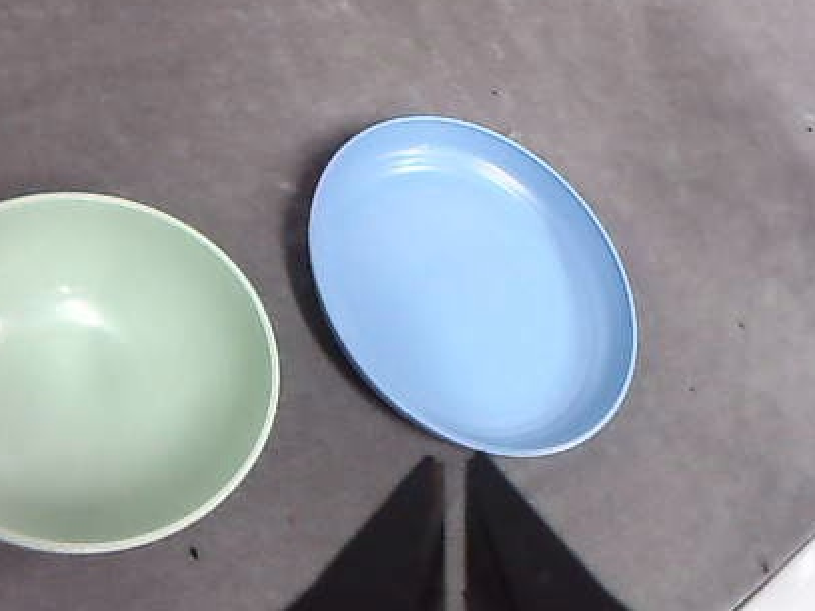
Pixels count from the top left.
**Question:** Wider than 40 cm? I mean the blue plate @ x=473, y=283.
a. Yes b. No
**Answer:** b.

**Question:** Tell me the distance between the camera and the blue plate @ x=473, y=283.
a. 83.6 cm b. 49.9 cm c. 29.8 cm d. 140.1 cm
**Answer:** b.

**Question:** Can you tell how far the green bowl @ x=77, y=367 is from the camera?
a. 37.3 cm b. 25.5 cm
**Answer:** a.

